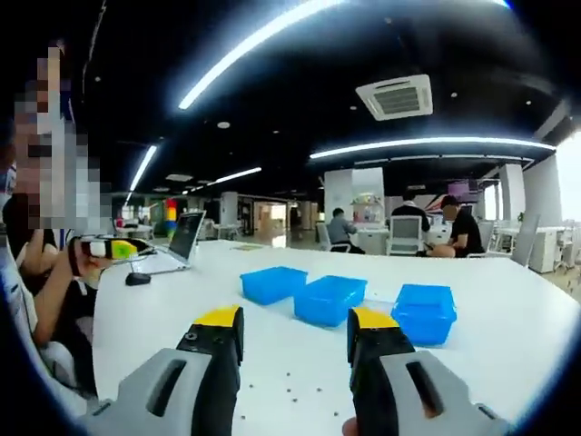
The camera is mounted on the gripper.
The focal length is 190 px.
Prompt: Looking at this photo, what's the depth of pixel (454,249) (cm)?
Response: Maybe 143.1 centimeters.

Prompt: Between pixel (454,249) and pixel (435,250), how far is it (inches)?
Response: They're about 8.9 inches apart.

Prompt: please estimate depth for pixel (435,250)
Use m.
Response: Pixel (435,250) sits about 1.610 meters away.

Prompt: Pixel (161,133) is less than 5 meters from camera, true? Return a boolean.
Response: True

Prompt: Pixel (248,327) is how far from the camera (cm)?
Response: I'd estimate 32.6 centimeters.

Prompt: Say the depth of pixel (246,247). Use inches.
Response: That's 54.8 inches.

